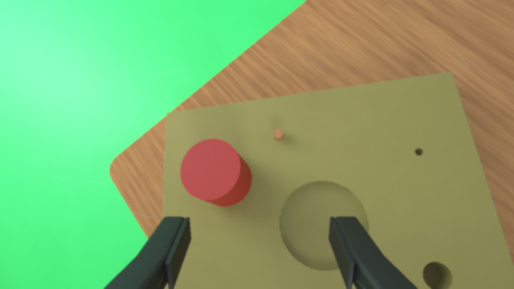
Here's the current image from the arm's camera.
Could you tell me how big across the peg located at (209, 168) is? 3.5 cm
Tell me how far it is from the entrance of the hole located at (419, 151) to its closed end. 0.5 cm
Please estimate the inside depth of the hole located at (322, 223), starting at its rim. 0.4 cm
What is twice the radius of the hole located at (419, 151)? 0.5 cm
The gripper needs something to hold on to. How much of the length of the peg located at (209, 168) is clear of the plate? 3.2 cm
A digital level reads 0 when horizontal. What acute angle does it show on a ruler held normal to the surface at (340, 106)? 90°
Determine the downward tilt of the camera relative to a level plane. 69°
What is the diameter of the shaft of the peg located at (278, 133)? 0.7 cm
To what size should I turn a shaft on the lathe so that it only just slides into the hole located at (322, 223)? 5.2 cm
